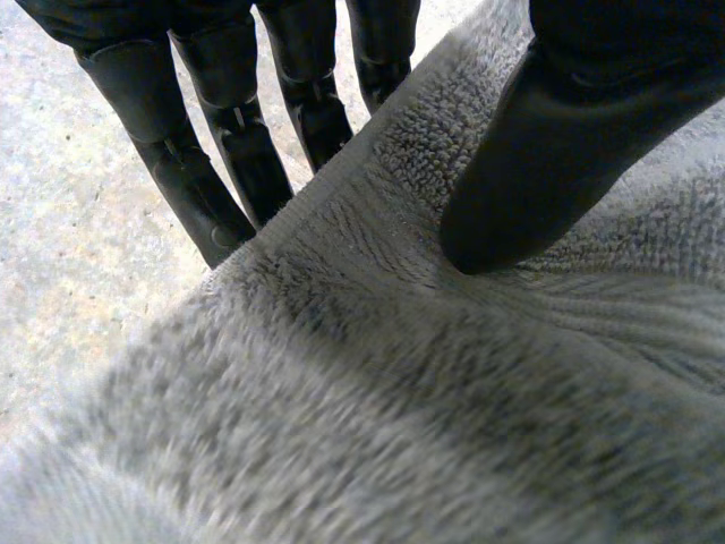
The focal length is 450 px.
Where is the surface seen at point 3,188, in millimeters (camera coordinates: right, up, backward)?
(-362, 88, -443)

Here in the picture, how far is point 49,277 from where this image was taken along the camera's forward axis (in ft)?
1.492

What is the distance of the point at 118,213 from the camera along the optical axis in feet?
1.605

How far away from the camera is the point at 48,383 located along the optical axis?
0.447m

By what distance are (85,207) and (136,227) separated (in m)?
0.053

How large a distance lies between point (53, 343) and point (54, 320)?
24 millimetres

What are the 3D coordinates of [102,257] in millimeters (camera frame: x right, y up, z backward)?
(-283, 19, -479)

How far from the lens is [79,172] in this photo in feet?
1.559

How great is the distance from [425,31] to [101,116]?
1.649 ft

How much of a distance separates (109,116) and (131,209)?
0.107 meters

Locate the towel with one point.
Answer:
(397,375)

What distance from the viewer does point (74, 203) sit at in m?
0.470

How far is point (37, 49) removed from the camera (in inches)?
18.38

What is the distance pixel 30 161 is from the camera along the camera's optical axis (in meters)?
0.455

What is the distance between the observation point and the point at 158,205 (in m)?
0.509
